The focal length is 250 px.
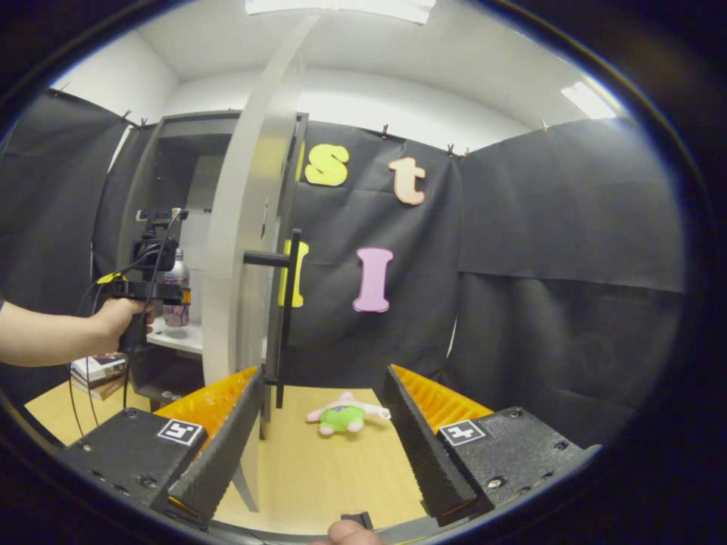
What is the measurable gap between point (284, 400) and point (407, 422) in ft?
2.67

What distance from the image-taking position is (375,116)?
101.2cm

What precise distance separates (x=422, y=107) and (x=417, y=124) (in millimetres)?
206

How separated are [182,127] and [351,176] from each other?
2.258 ft

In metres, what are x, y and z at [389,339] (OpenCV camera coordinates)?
(0.113, 0.305, 0.946)

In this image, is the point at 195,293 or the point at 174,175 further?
the point at 195,293

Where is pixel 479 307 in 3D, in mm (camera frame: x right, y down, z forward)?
(487, 158, 914)

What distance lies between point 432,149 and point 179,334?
132.0cm

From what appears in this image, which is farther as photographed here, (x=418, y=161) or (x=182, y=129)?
(x=418, y=161)

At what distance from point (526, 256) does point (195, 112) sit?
3.805ft

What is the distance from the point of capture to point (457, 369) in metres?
0.95

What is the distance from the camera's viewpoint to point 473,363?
0.89m

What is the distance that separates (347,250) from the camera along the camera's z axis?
35.67 inches

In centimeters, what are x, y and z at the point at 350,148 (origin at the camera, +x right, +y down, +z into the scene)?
(-3.6, -62.8, 95.7)

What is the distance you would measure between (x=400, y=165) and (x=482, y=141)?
700 mm

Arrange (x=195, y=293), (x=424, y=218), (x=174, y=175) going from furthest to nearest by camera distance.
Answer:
1. (x=424, y=218)
2. (x=195, y=293)
3. (x=174, y=175)

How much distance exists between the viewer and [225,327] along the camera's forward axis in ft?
0.34

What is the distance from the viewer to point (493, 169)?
2.893ft

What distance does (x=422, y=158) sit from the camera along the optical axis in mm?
1027

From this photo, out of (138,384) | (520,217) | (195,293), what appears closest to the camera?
(138,384)

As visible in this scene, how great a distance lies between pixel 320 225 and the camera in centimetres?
89.0

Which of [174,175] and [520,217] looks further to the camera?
[520,217]

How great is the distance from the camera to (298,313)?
846 mm
